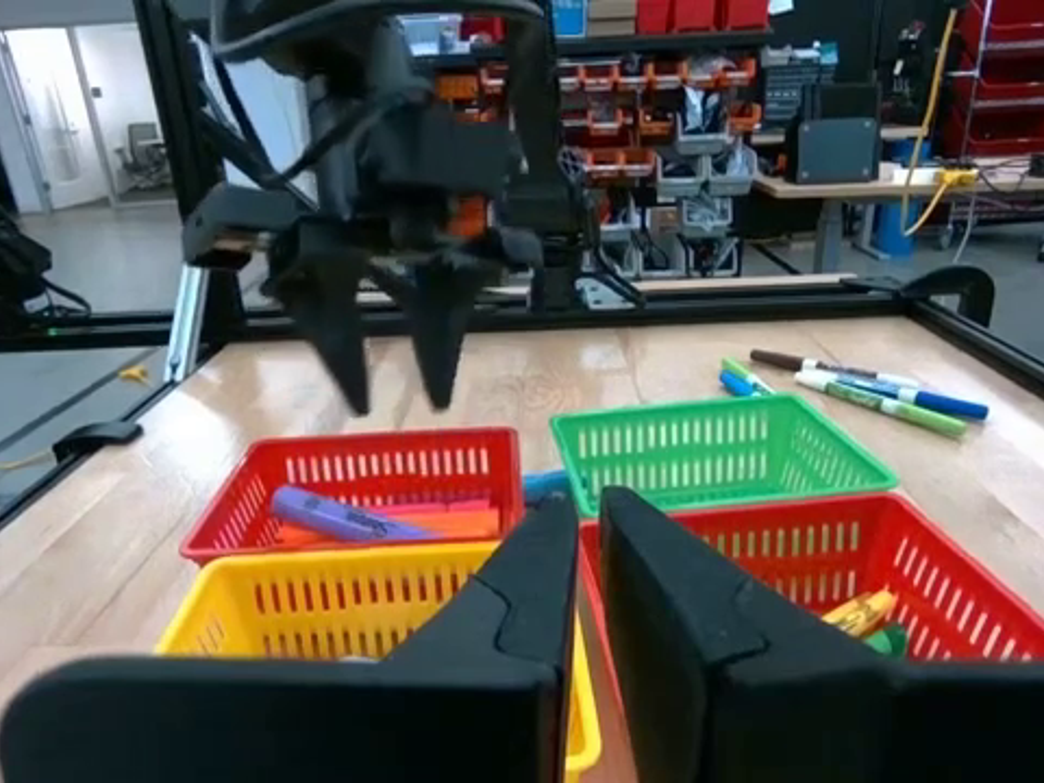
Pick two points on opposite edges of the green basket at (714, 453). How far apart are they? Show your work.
Real size ~ 15.4 cm
Edge pixels: (567, 465), (851, 440)
Apparent size = sqrt((851 - 567)**2 + (465 - 440)**2) = 285 px
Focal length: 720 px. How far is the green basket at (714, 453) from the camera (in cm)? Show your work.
Distance = focal length * real size / apparent size = 720 * 15.4 / 285 = 38.9 cm
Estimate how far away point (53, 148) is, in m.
4.404
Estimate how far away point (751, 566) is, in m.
0.323
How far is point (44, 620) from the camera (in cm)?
35.6
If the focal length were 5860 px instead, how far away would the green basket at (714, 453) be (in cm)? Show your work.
Distance = focal length * real size / apparent size = 5860 * 15.4 / 285 = 316.6 cm
